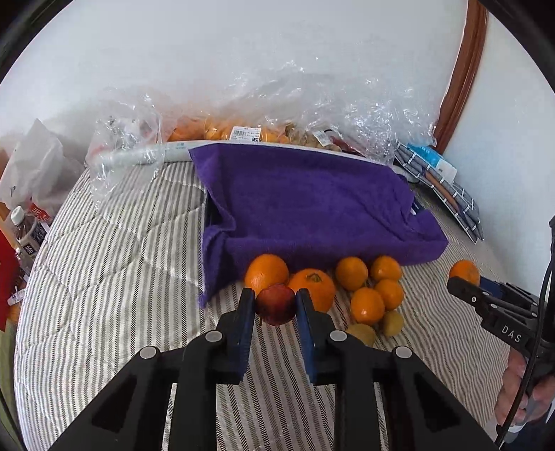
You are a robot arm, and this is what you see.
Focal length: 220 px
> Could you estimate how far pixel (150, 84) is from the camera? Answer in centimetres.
About 33.0 cm.
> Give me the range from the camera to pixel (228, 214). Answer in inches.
About 8.4 in.
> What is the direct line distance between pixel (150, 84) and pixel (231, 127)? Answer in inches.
About 8.5 in.
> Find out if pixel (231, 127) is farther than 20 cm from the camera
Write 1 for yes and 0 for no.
1
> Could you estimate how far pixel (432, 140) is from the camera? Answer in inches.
About 13.0 in.
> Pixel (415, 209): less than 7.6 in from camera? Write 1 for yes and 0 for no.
0
